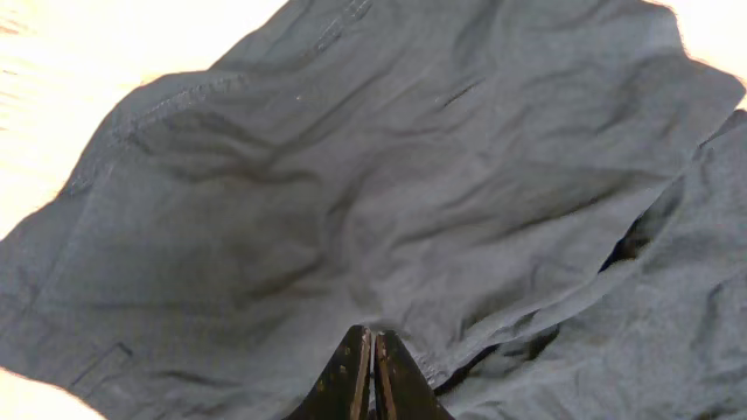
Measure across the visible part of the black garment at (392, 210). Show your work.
True size ~ 43.8 cm
Edges: (41, 210), (644, 210)
Size in the image = 644 - 41 = 603 px
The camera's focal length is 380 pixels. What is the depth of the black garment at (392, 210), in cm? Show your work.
Distance from the camera = focal length * true size / size in the image = 380 * 43.8 / 603 = 27.6 cm
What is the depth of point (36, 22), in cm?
23.4
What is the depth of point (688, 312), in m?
0.318
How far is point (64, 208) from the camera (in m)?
0.249
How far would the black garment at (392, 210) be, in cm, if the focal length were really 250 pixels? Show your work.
Distance from the camera = focal length * true size / size in the image = 250 * 43.8 / 603 = 18.2 cm
